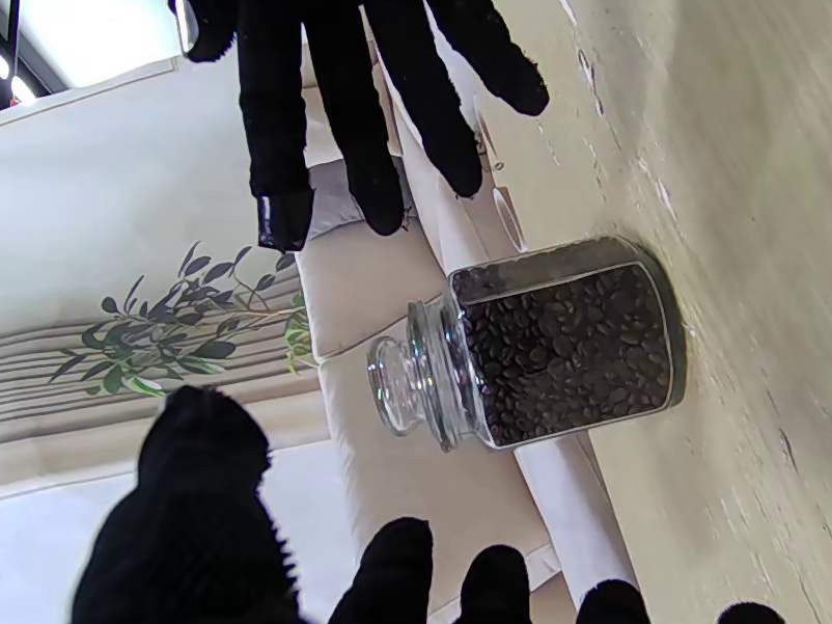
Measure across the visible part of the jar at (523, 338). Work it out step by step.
Actual size ~ 10.9 cm
Endpoints: (504, 258), (547, 439)
Apparent size = sqrt((547 - 504)**2 + (439 - 258)**2) = 186 px
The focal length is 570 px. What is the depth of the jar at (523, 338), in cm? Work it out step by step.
Depth = focal length * actual size / apparent size = 570 * 10.9 / 186 = 33.4 cm
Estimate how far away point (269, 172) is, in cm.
20.8
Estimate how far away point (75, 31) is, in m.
2.262
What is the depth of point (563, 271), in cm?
32.1
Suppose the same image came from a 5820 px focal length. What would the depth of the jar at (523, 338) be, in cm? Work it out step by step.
Depth = focal length * actual size / apparent size = 5820 * 10.9 / 186 = 341.1 cm
